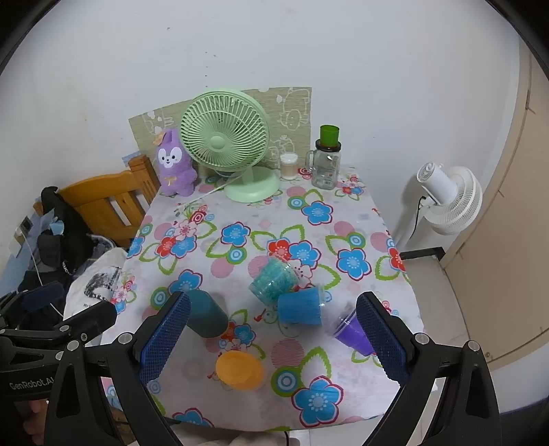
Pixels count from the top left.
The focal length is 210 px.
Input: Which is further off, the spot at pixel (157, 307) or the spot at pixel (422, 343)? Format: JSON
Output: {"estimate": "spot at pixel (157, 307)"}
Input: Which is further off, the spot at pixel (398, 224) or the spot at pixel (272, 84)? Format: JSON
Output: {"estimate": "spot at pixel (398, 224)"}
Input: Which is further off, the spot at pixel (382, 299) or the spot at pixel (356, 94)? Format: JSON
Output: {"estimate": "spot at pixel (356, 94)"}
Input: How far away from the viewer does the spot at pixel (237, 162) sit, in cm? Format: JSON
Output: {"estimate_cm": 46.7}
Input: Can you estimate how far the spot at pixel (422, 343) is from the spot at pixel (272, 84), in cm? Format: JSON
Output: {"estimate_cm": 64.8}
